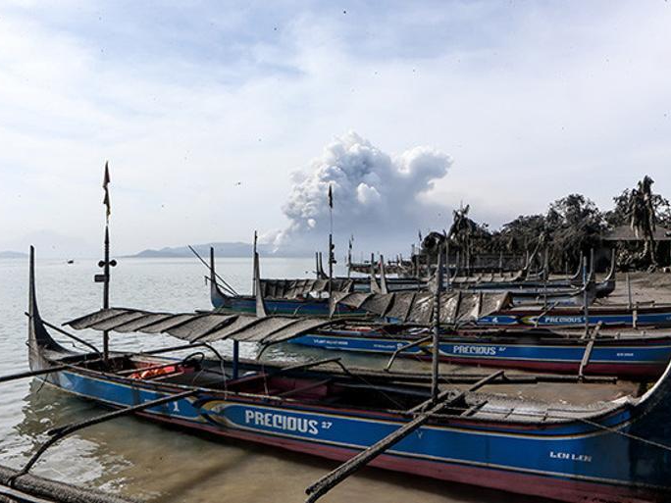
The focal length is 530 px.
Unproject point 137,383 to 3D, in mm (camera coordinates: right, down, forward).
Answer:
(-3975, 2666, 10632)

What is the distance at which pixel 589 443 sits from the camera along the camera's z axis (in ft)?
21.5

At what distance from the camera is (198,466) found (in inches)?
354

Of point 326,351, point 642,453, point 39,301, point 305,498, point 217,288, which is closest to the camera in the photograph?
point 642,453

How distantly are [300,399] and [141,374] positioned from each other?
455 centimetres

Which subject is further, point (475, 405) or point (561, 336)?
point (561, 336)

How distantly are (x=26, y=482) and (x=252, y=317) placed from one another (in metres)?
4.73

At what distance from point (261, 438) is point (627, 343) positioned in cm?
981

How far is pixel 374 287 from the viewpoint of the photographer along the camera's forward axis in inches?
1052

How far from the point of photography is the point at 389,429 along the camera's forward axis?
25.4 feet

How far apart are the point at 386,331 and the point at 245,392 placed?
8.72 meters

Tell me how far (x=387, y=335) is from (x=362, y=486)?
968 cm

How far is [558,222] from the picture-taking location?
64.3 meters

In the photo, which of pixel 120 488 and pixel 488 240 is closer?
pixel 120 488

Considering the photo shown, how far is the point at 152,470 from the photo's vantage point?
8999mm

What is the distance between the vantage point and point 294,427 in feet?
28.4

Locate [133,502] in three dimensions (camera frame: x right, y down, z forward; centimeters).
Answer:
(-223, 277, 584)

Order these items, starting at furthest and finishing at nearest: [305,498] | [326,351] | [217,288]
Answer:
[217,288]
[326,351]
[305,498]

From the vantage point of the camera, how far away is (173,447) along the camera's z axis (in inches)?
387

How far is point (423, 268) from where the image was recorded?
59780 millimetres

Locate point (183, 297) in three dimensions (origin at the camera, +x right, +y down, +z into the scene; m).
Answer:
(-15.07, 4.60, 52.59)

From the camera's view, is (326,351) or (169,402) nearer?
(169,402)

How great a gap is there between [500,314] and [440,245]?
1380 centimetres
